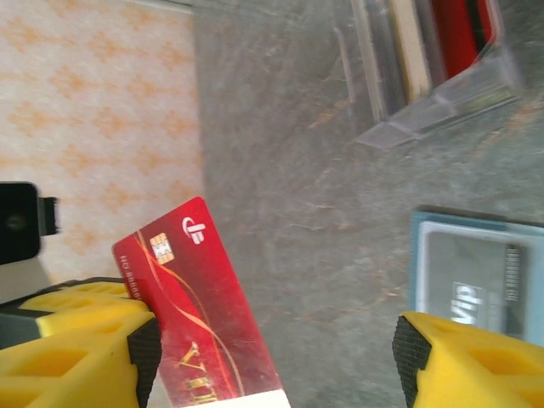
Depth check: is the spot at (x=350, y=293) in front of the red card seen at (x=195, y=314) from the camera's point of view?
no
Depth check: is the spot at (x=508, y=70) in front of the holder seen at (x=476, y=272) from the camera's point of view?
yes
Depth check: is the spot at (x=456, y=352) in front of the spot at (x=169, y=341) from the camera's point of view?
yes
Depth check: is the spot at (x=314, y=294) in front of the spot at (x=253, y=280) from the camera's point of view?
yes
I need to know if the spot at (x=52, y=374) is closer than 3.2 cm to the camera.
no
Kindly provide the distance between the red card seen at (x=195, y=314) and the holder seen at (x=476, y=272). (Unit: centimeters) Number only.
15.5
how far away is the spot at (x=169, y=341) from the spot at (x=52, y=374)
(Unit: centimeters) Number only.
6.2
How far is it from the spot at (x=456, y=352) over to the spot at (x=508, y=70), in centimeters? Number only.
13.0
